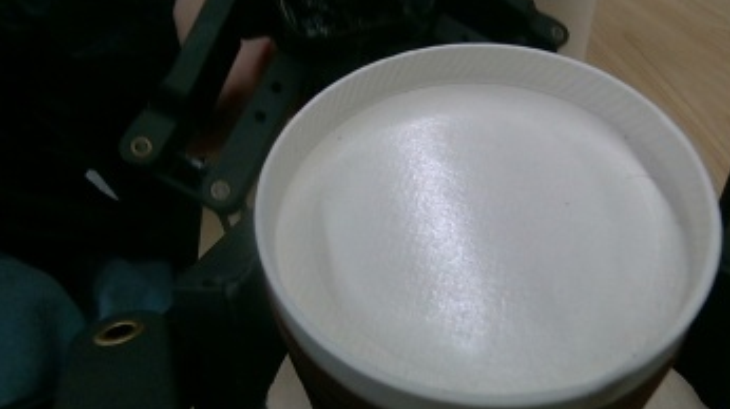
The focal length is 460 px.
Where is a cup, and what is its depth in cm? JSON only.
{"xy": [488, 218], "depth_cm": 8.4}
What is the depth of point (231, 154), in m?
0.128
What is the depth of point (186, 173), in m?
0.129
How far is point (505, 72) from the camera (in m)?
0.108
